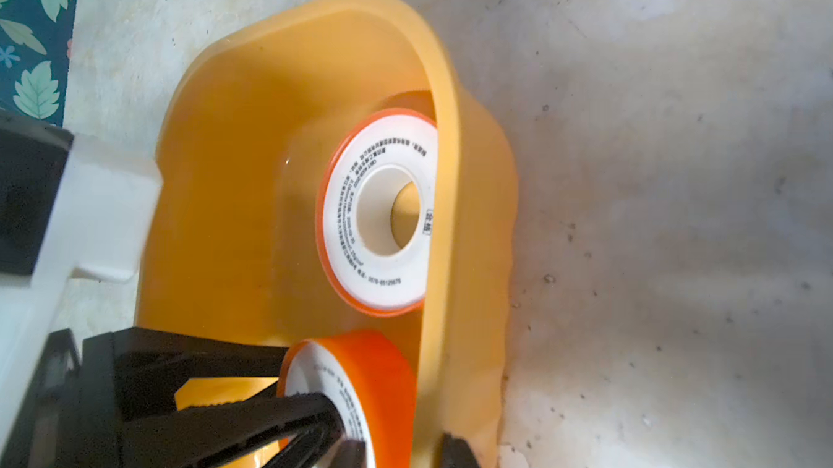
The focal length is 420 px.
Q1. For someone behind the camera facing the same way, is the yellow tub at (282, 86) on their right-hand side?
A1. no

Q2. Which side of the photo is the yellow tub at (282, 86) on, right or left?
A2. left

